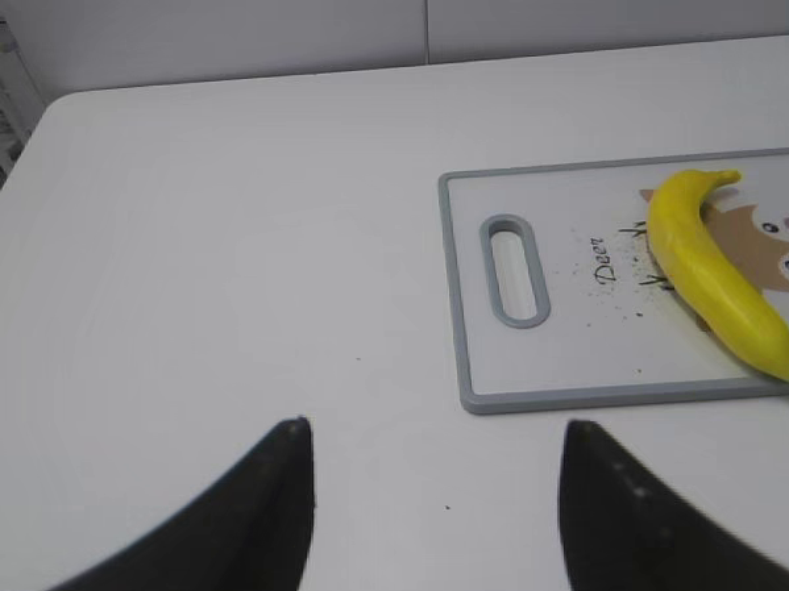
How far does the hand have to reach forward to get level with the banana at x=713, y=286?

Ignoring sideways offset, the banana at x=713, y=286 is ahead of the fingertips along the gripper's axis by 28.5 cm.

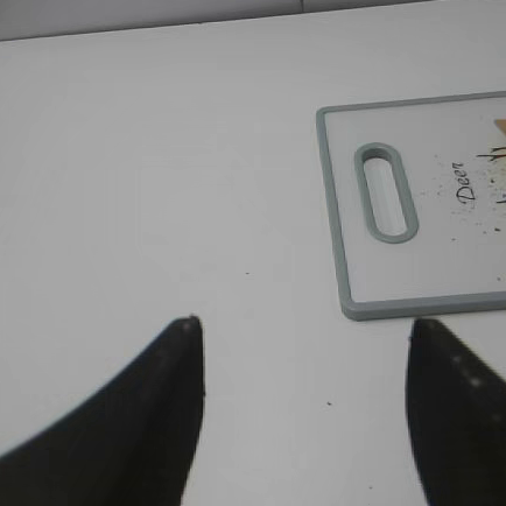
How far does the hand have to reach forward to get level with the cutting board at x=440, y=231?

Ignoring sideways offset, the cutting board at x=440, y=231 is ahead of the fingertips along the gripper's axis by 30.4 cm.

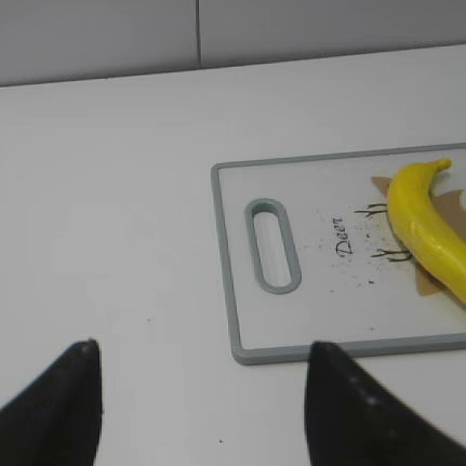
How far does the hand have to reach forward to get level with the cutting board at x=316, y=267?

Ignoring sideways offset, the cutting board at x=316, y=267 is ahead of the fingertips along the gripper's axis by 32.9 cm.

